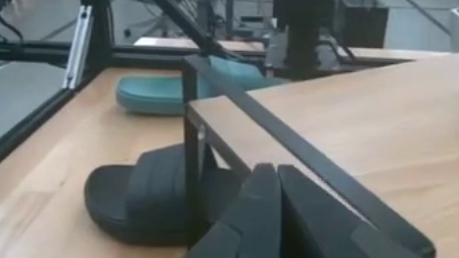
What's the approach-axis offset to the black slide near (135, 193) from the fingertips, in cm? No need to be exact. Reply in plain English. Moving straight along its axis, the tool tip reaches the level of the black slide near (135, 193) after 23 centimetres.
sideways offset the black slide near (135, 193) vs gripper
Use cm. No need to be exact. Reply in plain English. The left-right offset of the black slide near (135, 193) with respect to the end effector is 10 centimetres to the left.
